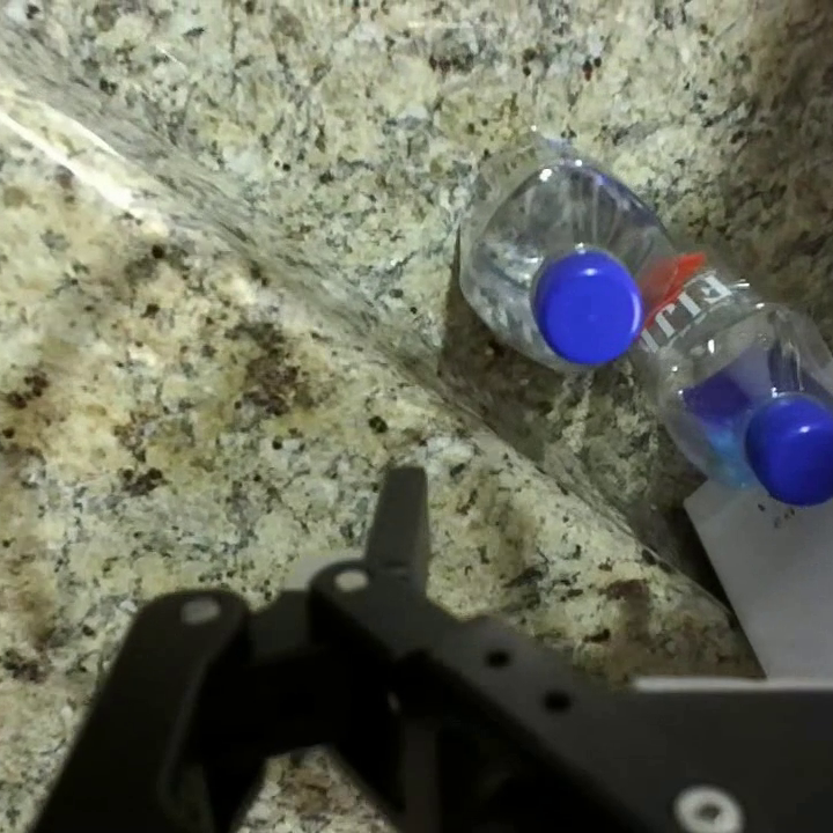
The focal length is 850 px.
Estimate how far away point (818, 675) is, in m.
0.31
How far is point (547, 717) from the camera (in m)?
0.08
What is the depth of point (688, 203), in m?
0.40
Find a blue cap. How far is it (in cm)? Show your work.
Position in the image: (588, 299)
Edges: (562, 257), (613, 357)
Size in the image = sqrt((613 - 562)**2 + (357 - 257)**2) = 112 px
True size ~ 3.1 cm
Depth = focal length * true size / size in the image = 850 * 3.1 / 112 = 23.5 cm
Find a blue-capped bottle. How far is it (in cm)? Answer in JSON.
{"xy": [552, 262], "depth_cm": 24.1}
